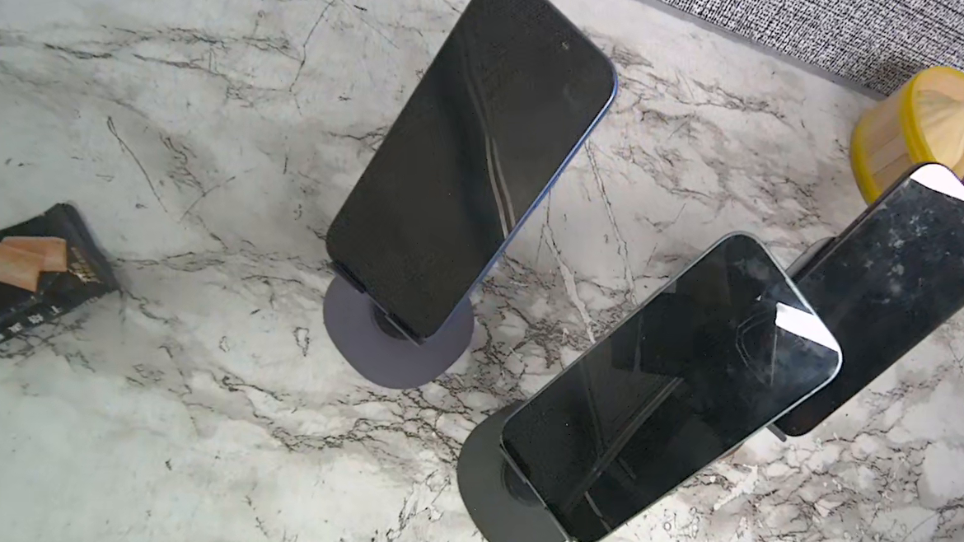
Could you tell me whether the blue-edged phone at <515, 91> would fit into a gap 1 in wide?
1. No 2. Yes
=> 1
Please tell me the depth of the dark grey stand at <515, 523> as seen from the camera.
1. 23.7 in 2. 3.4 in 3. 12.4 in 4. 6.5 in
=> 3
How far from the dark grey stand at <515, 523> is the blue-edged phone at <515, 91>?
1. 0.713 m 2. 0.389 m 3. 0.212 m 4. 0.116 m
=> 3
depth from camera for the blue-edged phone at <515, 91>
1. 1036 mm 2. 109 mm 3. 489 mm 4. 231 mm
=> 4
